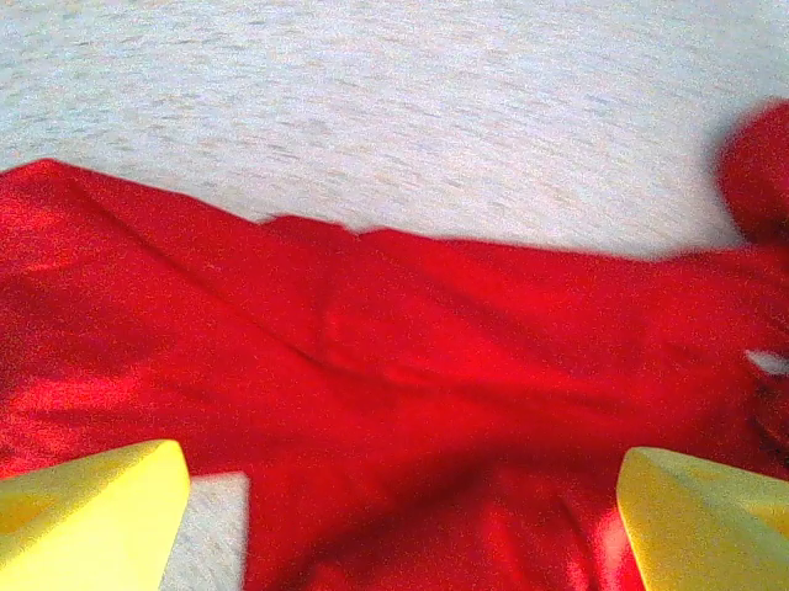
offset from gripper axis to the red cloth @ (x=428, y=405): 13 mm to the right and 80 mm down.
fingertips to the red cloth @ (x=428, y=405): 141 mm.
